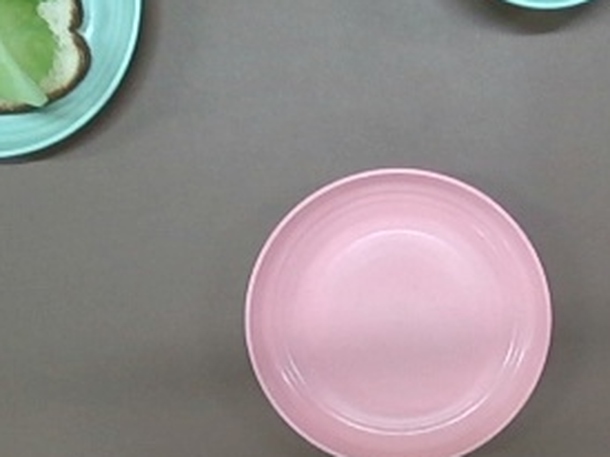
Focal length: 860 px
### Pixel (344, 273) is how far from the camera? Answer in a sentence.
In this image, the depth of pixel (344, 273) is roughly 22.6 inches.

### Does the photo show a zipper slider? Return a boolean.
false

### Straight-line distance, the pink plate at (400, 320) to pixel (80, 156)? Answer in a sentence.
Between the pink plate at (400, 320) and pixel (80, 156), the distance is 9.0 inches.

